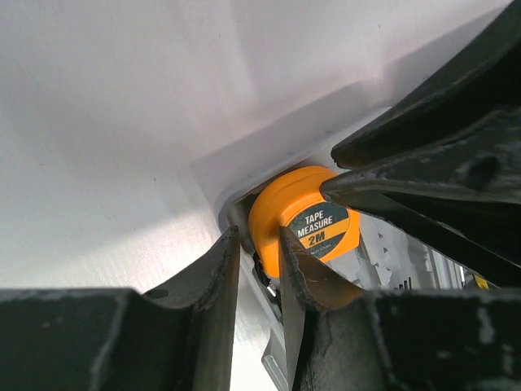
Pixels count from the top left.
So if I just push forward from here, do I pass within 3 centimetres of the tape measure located at <291, 203>? Answer yes or no.
Answer:
yes
Tell me the along-axis distance from the gripper's tips to the tape measure located at <291, 203>. Answer in centimetres.
Answer:
1.3
